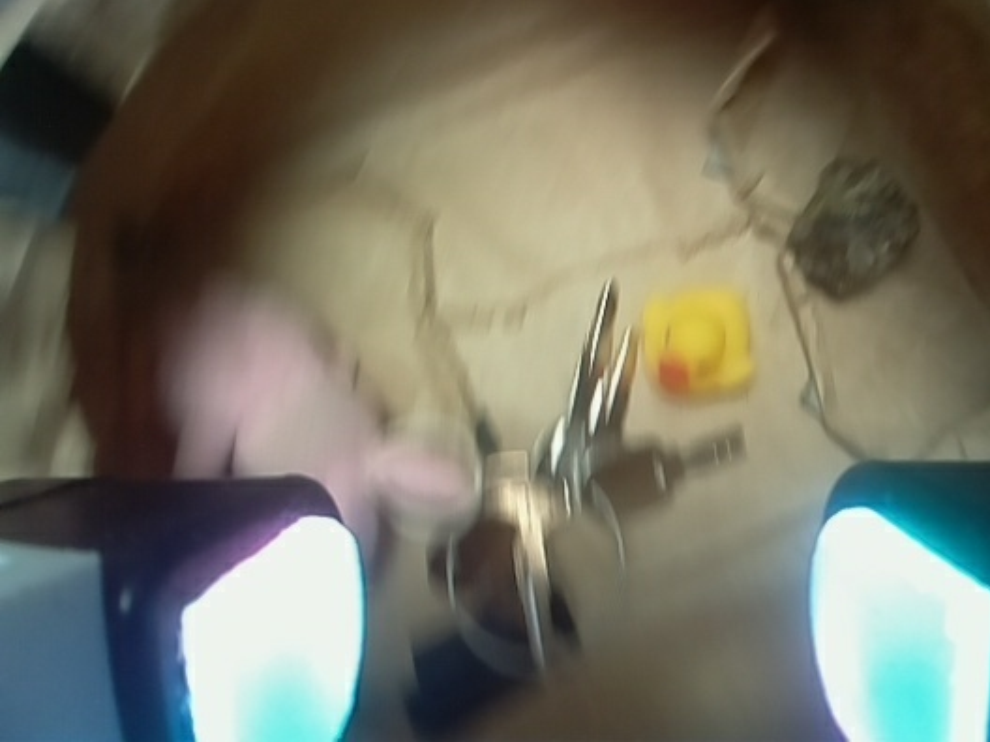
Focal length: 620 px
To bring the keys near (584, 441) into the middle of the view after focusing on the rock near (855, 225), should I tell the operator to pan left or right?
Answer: Left
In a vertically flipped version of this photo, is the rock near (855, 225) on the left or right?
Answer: Right
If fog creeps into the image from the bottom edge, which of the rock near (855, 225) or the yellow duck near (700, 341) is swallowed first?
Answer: The yellow duck
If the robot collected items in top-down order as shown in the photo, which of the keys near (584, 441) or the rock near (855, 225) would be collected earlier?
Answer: The rock
